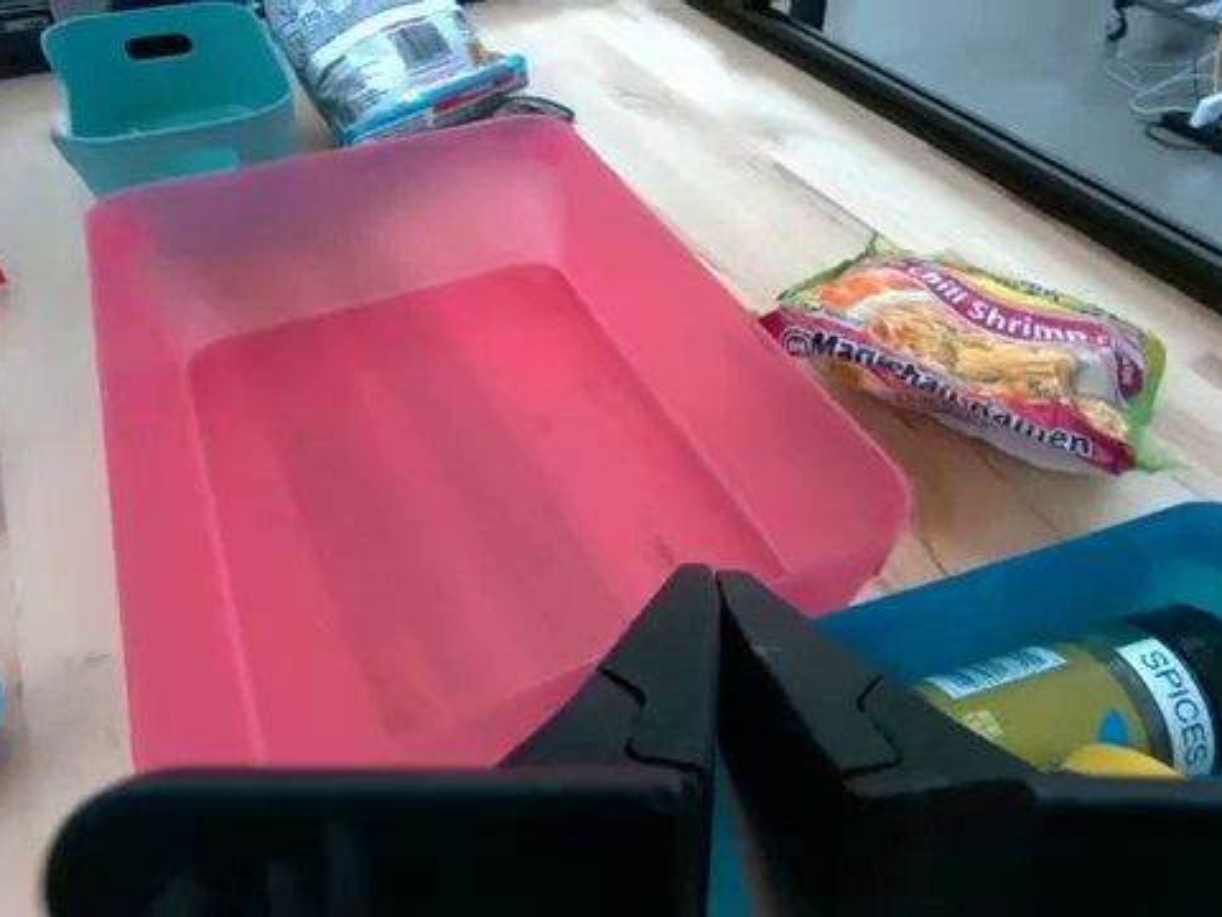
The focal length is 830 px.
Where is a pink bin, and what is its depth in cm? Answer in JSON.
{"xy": [462, 416], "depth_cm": 32.6}
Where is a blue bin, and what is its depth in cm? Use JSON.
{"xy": [171, 75], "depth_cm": 46.4}
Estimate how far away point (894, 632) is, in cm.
19.9
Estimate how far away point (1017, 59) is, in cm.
294.1
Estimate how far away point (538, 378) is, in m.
0.342
